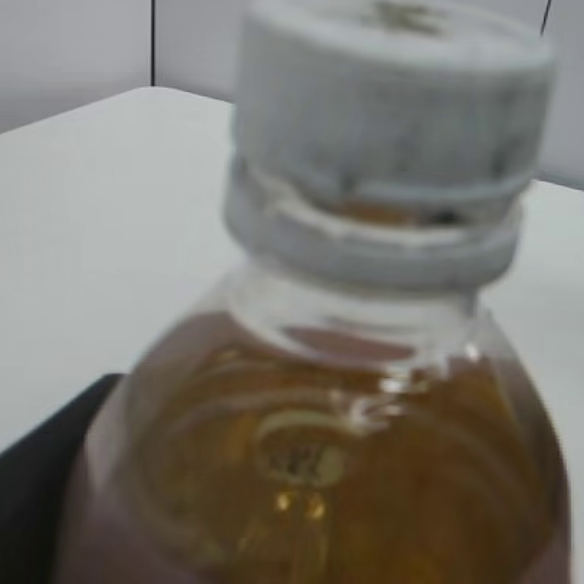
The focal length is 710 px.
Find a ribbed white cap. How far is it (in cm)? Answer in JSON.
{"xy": [420, 115], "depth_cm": 60.9}
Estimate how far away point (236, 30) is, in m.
0.69
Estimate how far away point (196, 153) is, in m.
0.58
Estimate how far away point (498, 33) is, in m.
0.60
